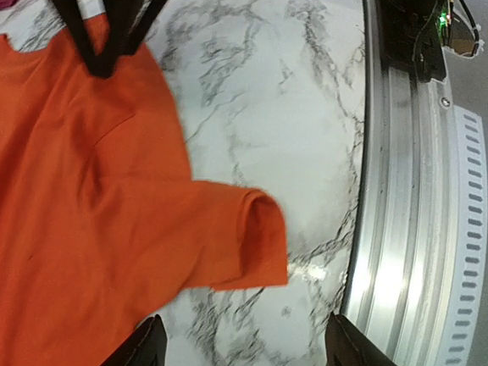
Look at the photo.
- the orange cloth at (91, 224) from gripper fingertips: 5.5 in
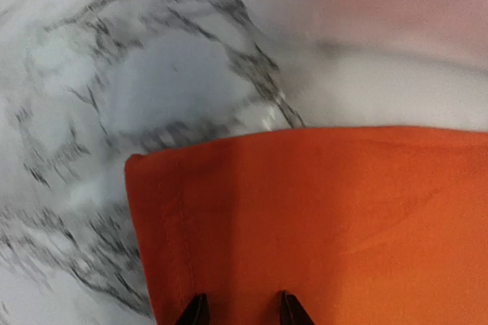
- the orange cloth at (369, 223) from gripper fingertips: 2.3 in
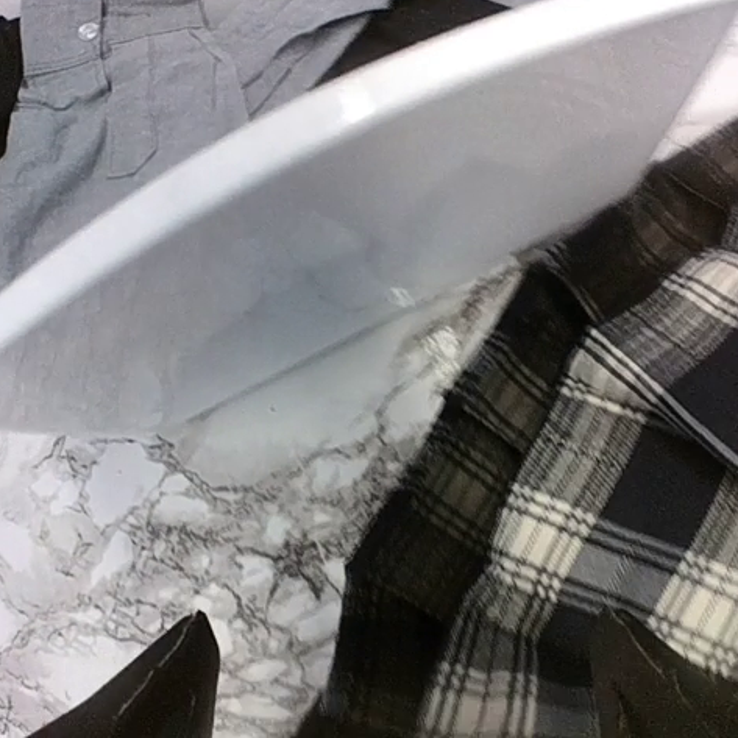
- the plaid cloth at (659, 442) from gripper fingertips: 5.8 in
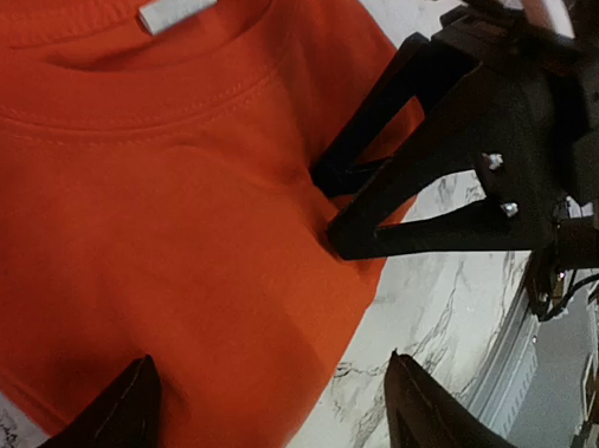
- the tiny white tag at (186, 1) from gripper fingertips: 5.3 in
